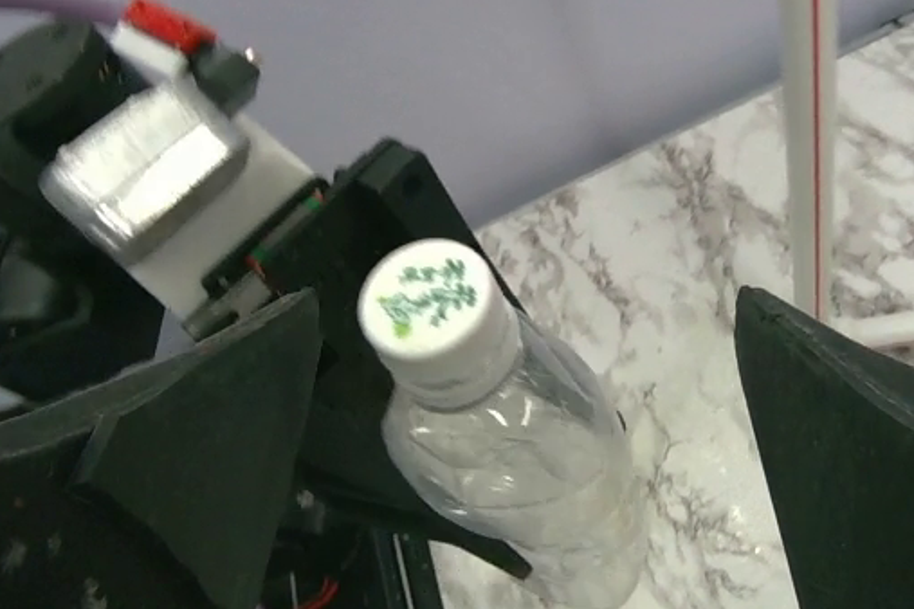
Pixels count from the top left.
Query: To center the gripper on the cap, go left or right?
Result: left
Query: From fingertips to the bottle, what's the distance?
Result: 1.6 inches
